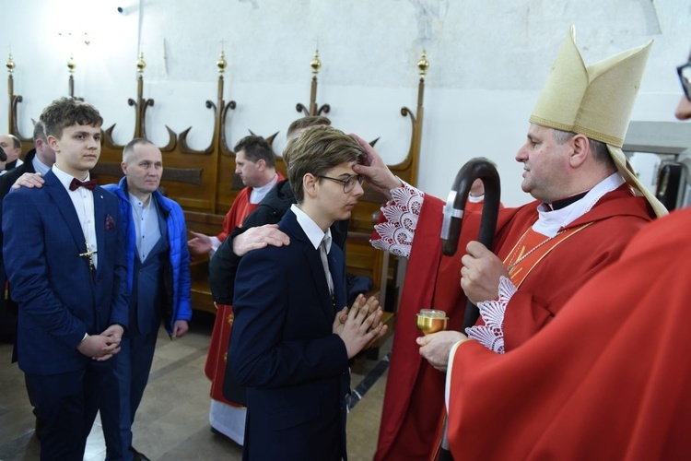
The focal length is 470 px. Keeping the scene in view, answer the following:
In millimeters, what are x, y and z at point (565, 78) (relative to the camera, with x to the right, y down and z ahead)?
(725, -500, 1556)

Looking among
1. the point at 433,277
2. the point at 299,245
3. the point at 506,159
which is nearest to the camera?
the point at 299,245

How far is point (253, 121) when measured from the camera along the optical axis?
6.12 metres

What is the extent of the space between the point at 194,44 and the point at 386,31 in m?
2.68

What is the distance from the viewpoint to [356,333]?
1493 millimetres

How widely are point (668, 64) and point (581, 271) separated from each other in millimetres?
4318

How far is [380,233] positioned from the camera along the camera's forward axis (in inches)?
78.5

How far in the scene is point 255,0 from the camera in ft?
19.7

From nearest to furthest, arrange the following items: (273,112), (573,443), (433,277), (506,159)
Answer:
(573,443) < (433,277) < (506,159) < (273,112)

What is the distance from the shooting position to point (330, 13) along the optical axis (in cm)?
566

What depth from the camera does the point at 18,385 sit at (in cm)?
354

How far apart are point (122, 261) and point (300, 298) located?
1374mm

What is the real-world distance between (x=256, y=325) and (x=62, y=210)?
1271 mm

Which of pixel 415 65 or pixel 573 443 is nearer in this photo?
pixel 573 443

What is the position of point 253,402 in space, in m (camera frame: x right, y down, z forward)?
(-0.29, 0.55, 1.50)

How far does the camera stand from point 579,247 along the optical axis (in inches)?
53.8

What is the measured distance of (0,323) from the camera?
4.09 meters

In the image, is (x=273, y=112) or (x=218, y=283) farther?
(x=273, y=112)

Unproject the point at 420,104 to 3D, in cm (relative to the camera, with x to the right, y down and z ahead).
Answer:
(83, -139, 522)

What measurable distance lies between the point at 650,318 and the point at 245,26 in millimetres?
6249

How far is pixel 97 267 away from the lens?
2.18 metres

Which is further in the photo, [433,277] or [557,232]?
[433,277]

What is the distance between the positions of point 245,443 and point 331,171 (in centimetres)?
93
